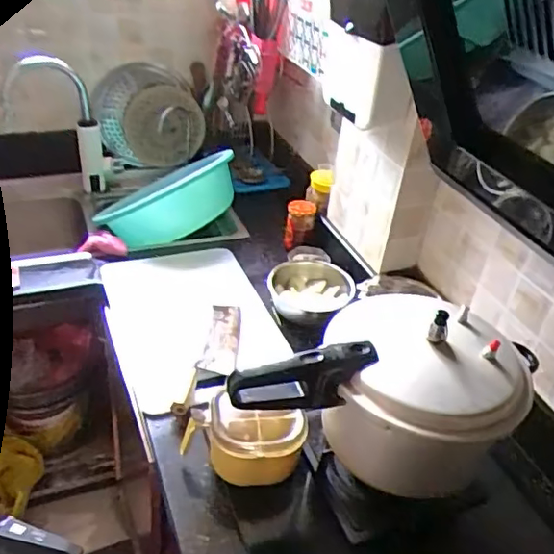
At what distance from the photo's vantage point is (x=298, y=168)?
1603 millimetres

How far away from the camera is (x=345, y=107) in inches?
41.65

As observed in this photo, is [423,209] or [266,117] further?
[266,117]

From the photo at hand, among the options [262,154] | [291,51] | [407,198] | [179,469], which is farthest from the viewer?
[262,154]

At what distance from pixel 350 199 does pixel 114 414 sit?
33.55 inches

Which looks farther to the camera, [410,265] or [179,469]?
[410,265]

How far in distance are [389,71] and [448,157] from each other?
54.3cm

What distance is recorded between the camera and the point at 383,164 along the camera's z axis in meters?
1.070

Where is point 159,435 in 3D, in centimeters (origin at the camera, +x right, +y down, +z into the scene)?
(-18.6, 25.0, 90.8)

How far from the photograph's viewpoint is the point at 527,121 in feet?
4.306

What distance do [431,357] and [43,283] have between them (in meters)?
0.831

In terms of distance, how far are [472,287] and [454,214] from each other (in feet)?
0.455

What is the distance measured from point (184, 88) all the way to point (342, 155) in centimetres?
58.5

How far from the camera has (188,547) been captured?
2.547ft

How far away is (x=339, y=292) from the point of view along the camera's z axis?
3.872ft

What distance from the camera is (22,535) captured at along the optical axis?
1.546 ft

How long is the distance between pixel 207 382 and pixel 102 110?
2.979 ft

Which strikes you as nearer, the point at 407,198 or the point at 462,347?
the point at 462,347

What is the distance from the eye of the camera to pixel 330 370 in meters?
0.704

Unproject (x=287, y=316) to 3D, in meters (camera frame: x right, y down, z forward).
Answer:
(0.020, 0.079, 1.141)

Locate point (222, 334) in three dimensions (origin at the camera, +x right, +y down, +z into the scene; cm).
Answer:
(-10.3, 10.8, 108.8)

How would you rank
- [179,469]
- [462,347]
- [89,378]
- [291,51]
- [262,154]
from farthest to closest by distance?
[262,154]
[89,378]
[291,51]
[179,469]
[462,347]

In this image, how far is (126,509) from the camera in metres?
1.569
